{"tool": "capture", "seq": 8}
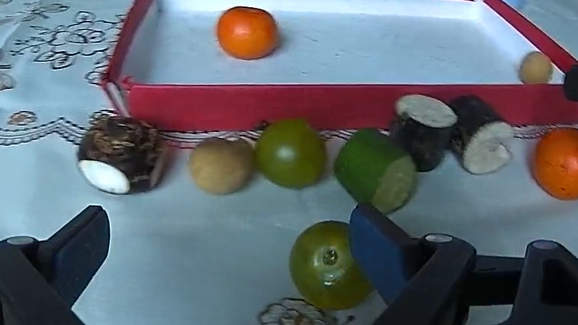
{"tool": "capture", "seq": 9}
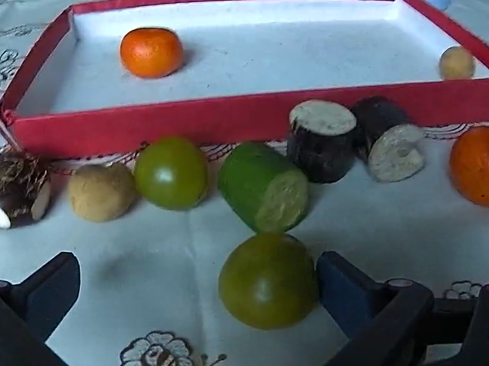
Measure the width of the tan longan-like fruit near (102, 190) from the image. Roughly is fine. Approx. 3cm
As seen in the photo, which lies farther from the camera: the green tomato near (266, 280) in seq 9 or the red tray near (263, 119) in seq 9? The red tray
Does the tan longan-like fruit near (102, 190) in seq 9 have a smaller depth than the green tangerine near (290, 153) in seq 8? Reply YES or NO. YES
